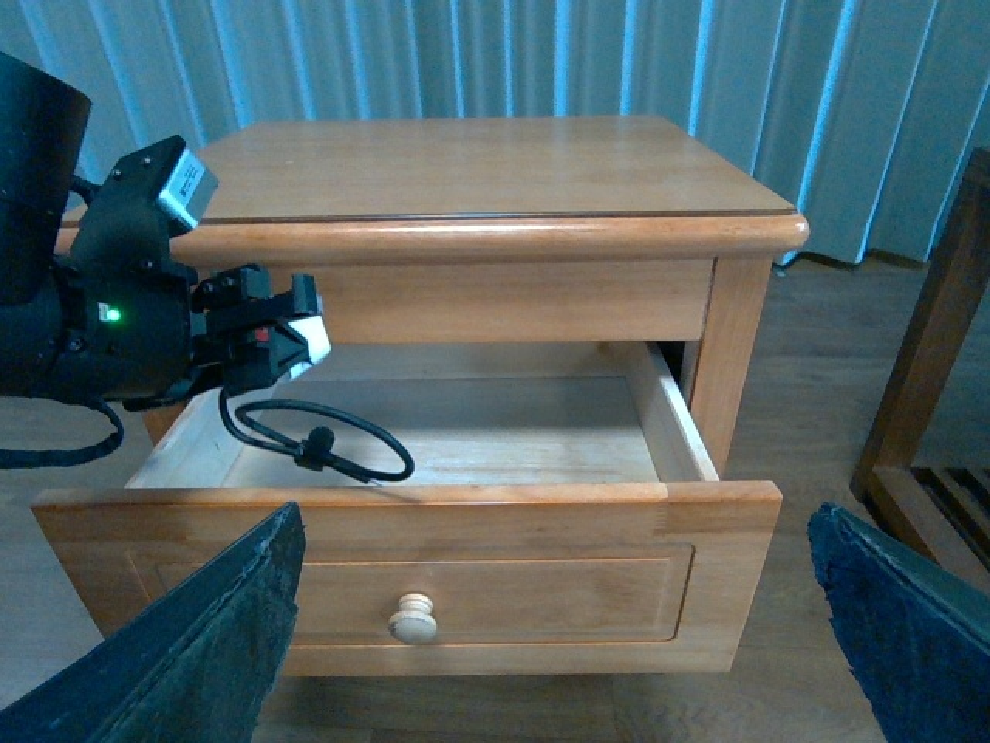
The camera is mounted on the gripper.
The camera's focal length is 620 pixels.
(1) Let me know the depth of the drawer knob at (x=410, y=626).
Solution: 32.3 centimeters
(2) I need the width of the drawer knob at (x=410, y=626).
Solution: 2.3 centimeters
